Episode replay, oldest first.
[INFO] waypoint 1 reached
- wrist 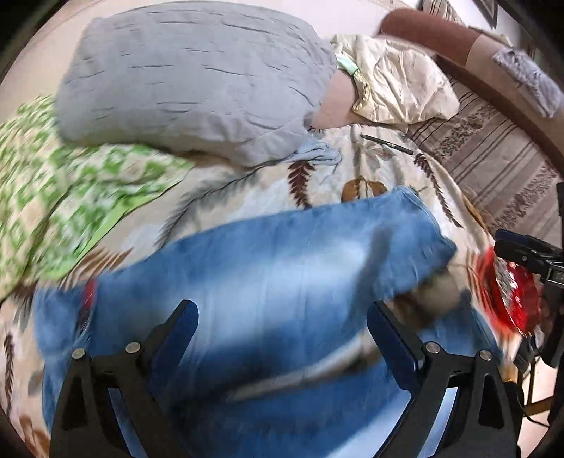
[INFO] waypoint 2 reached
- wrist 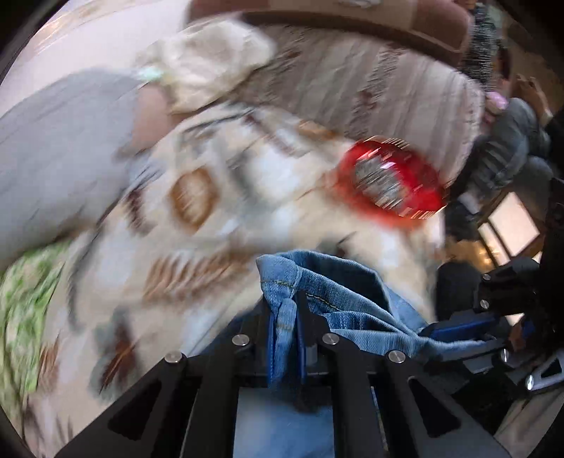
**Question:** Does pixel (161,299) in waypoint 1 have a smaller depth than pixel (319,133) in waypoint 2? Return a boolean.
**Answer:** True

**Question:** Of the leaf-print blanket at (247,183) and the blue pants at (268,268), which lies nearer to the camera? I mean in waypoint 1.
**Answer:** blue pants

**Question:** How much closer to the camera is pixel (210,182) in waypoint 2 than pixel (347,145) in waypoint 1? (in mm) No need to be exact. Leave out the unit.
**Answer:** 76

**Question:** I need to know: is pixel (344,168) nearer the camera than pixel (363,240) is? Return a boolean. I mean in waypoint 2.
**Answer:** False

